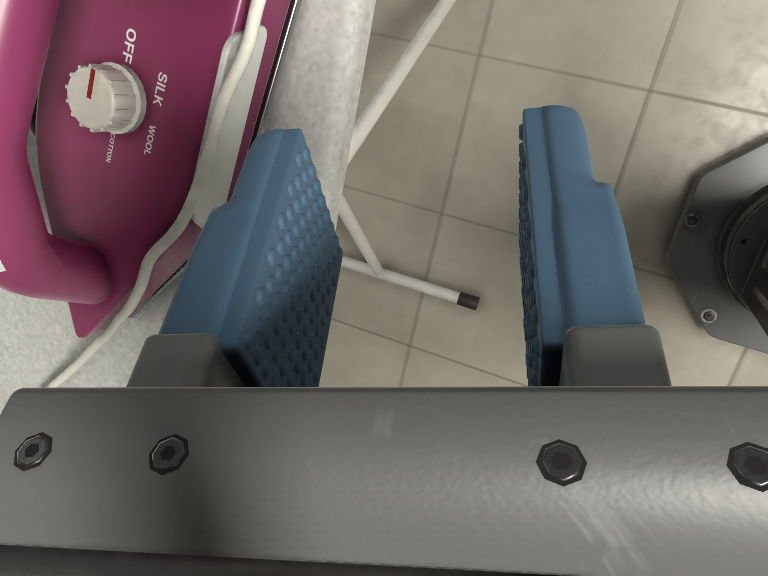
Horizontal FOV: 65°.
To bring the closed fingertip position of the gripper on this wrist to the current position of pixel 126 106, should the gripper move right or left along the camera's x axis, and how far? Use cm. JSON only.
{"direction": "left", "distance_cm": 13.1}

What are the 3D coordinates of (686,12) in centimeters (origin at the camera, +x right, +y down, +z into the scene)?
(49.5, -45.1, 99.1)

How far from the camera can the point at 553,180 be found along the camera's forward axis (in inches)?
3.80

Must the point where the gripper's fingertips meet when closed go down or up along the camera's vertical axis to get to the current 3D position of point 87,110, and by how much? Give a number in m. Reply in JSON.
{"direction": "up", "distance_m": 0.064}

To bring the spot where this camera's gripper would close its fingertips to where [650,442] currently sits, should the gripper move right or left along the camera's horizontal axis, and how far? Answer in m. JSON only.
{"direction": "right", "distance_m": 0.019}

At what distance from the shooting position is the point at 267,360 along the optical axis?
0.098m

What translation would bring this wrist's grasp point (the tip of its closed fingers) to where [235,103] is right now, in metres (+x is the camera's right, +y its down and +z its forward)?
(-0.080, -0.069, 0.166)

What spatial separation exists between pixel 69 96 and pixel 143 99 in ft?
0.110

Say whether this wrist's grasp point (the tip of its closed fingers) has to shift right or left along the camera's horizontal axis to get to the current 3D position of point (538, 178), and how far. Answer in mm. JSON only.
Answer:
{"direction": "right", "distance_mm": 17}

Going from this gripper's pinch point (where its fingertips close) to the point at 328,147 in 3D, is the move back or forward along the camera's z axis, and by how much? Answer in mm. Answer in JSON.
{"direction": "forward", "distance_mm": 199}

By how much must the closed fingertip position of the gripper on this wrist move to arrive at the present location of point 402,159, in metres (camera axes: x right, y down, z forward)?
(0.030, -0.239, 1.093)

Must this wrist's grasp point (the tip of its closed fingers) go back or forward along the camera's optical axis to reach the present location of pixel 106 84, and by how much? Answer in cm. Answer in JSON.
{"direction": "forward", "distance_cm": 15.1}

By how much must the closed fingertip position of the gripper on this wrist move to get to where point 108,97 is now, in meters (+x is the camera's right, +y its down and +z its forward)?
(-0.136, -0.068, 0.152)

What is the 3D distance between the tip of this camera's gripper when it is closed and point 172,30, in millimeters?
212

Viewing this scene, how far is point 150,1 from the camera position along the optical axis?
11.13 inches

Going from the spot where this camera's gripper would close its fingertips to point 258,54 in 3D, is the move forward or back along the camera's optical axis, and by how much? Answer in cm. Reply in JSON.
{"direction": "forward", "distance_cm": 16.5}

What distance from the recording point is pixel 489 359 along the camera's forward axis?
1.281 metres

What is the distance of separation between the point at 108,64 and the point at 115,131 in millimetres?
32

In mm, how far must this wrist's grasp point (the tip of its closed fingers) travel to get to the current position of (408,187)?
1122

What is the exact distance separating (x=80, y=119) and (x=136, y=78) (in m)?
0.033
